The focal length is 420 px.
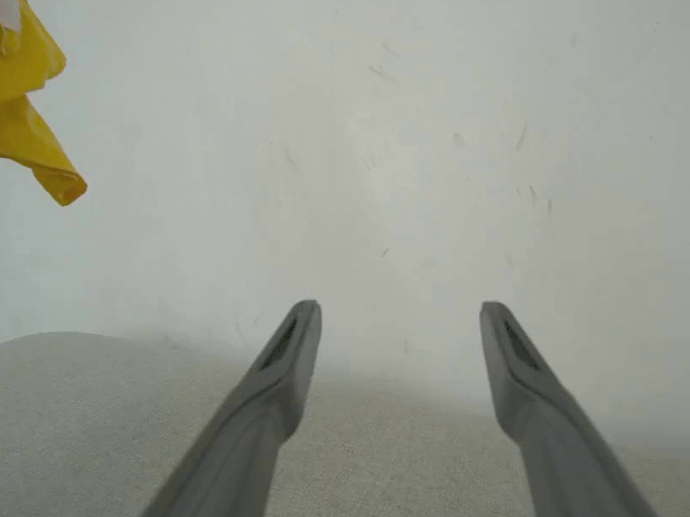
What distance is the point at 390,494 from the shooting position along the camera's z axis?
0.998ft

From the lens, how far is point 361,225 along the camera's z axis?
0.49 metres

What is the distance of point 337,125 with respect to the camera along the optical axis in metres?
0.46

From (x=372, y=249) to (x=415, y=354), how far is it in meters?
0.14

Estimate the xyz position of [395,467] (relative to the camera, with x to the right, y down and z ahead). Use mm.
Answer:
(39, 165, 329)

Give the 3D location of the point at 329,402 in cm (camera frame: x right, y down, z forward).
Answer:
(-1.5, 14.4, 42.6)

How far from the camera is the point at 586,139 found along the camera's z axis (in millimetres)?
350

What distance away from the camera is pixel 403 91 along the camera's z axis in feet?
1.36

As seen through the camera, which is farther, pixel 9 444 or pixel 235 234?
pixel 235 234

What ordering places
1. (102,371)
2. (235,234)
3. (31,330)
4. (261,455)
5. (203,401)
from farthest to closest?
(31,330), (235,234), (102,371), (203,401), (261,455)

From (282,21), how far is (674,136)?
393mm

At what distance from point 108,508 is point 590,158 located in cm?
46.7

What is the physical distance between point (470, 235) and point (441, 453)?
21.3 centimetres

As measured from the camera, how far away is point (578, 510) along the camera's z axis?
0.177ft

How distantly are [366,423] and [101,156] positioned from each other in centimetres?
54.1

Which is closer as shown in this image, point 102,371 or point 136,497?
point 136,497

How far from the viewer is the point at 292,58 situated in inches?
18.08

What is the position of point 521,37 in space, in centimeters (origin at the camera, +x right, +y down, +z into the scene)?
(15.2, -19.3, 34.9)

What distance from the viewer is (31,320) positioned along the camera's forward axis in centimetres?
92.4

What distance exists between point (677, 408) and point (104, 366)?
2.058 feet

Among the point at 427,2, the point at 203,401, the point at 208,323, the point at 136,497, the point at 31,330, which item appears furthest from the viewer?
the point at 31,330

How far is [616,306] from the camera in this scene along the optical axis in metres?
0.39

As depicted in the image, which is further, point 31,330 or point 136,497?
point 31,330
